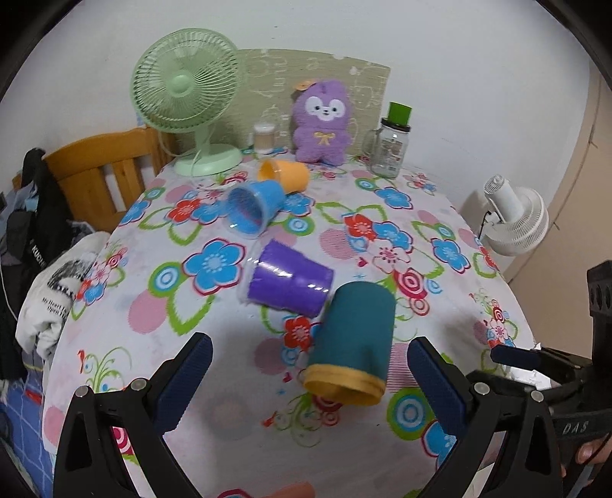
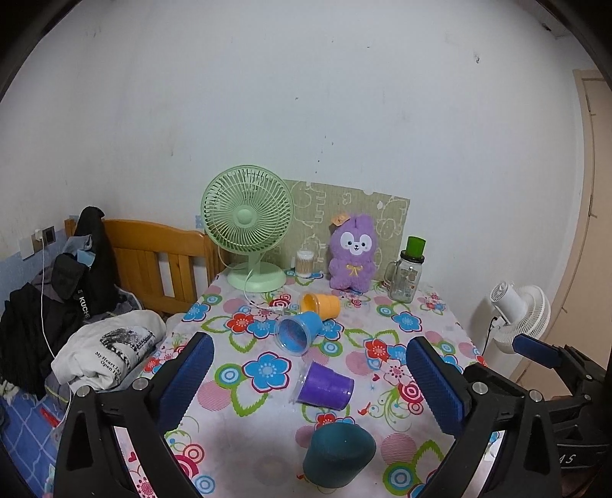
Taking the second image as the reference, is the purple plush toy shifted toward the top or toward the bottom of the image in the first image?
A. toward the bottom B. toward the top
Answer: B
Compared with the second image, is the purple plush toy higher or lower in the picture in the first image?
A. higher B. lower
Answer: A
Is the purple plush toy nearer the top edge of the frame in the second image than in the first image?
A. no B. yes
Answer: A
